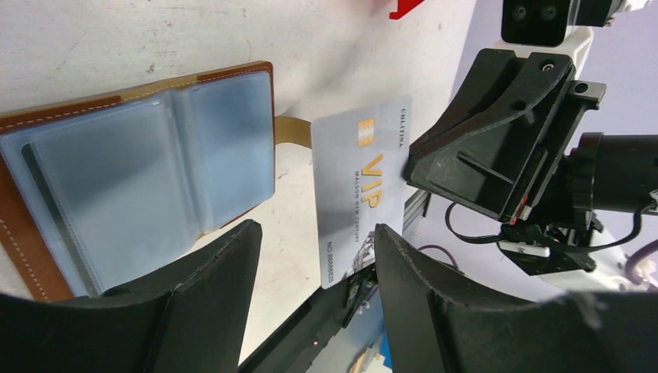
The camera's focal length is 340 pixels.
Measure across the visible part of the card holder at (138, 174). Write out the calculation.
Physical span: about 13.6 cm
Opposite edges: (33, 219), (273, 152)
Span in pixels = sqrt((273 - 33)^2 + (219 - 152)^2) = 249 px
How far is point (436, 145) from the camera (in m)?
0.167
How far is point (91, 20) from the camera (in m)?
0.133
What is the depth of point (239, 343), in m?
0.119
